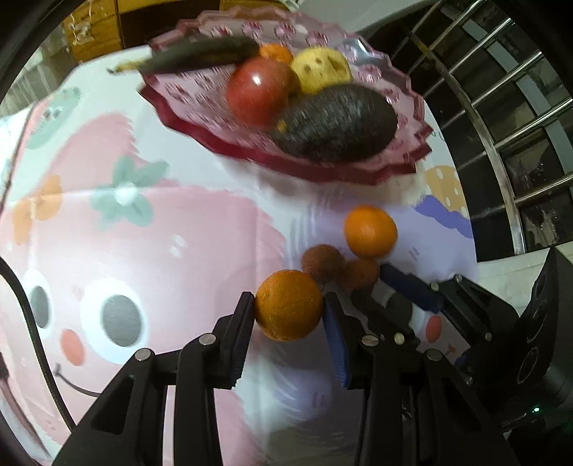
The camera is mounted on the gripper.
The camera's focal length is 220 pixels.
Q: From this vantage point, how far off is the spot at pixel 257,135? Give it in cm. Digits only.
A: 15.8
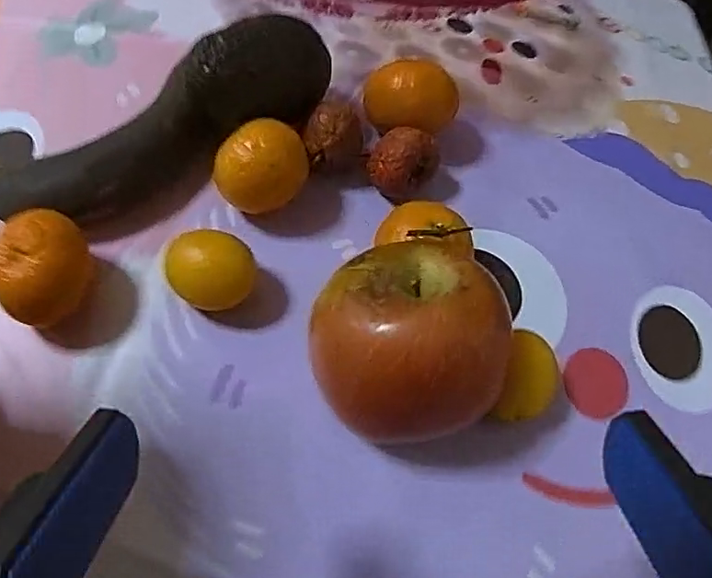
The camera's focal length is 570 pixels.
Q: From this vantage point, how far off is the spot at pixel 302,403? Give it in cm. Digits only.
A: 20.8
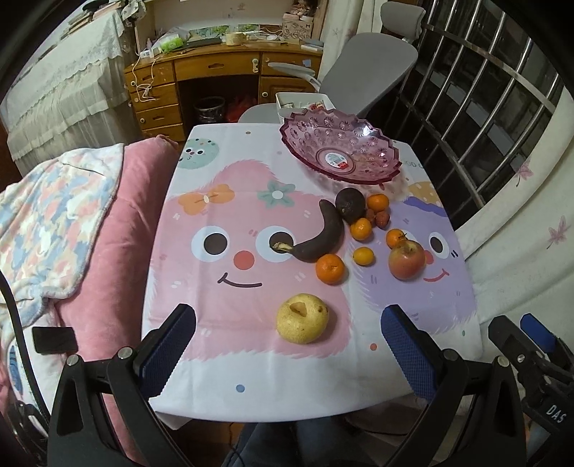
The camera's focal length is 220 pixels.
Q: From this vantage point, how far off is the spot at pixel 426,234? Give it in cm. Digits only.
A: 42.3
